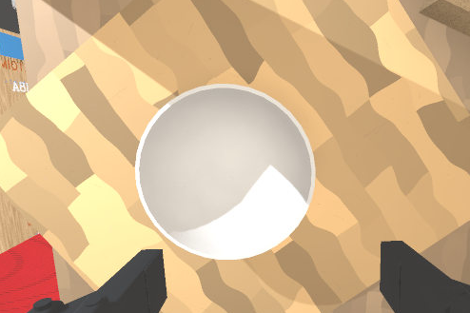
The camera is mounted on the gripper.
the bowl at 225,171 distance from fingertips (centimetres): 15.6
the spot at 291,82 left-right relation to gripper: right
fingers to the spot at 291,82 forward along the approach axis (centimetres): 15.2
